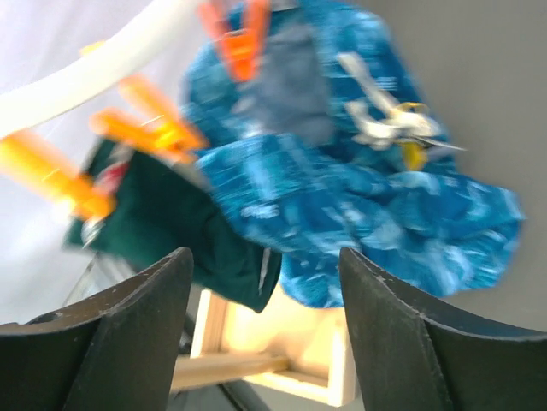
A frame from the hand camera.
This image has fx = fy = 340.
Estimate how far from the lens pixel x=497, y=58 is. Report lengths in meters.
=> 0.460
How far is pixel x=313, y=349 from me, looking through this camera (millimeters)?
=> 457
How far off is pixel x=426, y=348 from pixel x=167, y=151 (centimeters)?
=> 25.0
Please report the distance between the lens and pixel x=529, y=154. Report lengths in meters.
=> 0.408
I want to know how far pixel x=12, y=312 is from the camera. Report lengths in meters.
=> 0.714
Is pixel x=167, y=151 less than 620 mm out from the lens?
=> yep
